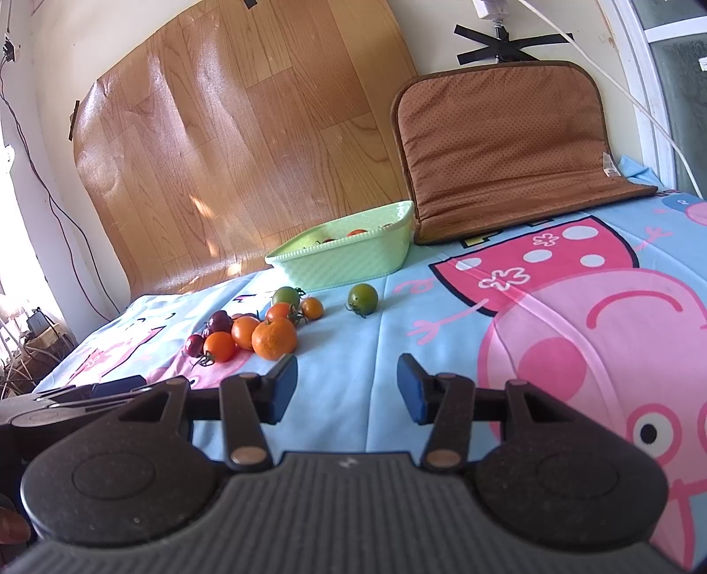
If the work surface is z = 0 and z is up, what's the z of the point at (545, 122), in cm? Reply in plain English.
Its height is 10.6 centimeters.
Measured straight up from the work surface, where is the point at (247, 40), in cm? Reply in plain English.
It's 39.4 centimeters up.
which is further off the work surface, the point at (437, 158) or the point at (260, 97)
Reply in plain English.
It's the point at (260, 97).
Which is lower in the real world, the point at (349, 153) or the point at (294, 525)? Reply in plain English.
The point at (294, 525) is lower.
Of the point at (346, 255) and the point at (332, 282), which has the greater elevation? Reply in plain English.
It's the point at (346, 255).
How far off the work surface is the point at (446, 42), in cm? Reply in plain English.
Its height is 27.1 centimeters.
